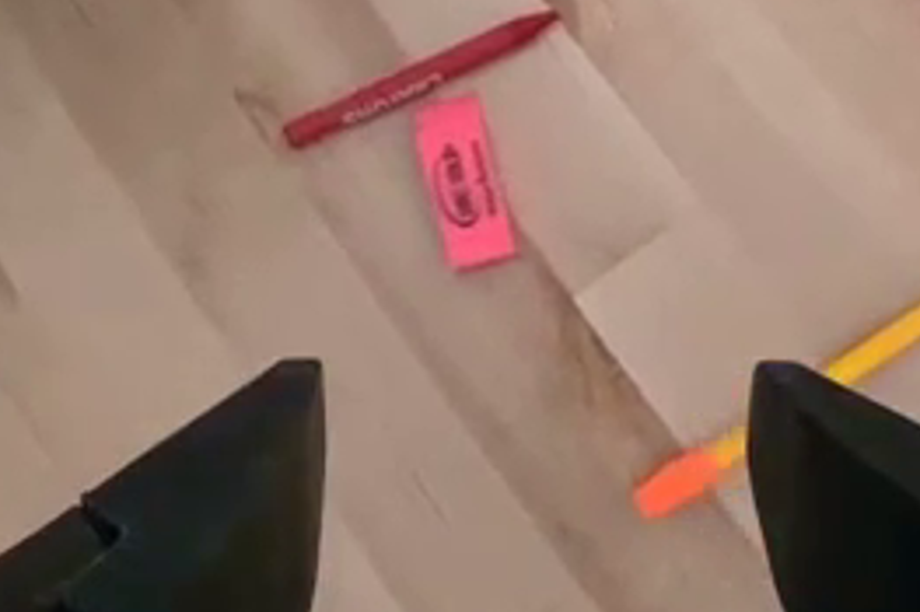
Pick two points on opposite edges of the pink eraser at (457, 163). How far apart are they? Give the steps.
Actual size ≈ 4.9 cm
Edges: (441, 103), (485, 265)
Size in pixels = √((485 − 441)² + (265 − 103)²) = 168 px
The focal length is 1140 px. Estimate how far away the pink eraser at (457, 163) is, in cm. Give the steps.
Distance = focal length × actual size ÷ size in pixels = 1140 × 4.9 ÷ 168 = 33.2 cm
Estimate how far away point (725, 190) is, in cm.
32.0
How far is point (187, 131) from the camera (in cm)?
35.1
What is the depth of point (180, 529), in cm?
7.0
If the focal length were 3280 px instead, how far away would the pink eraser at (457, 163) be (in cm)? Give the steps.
Distance = focal length × actual size ÷ size in pixels = 3280 × 4.9 ÷ 168 = 95.7 cm
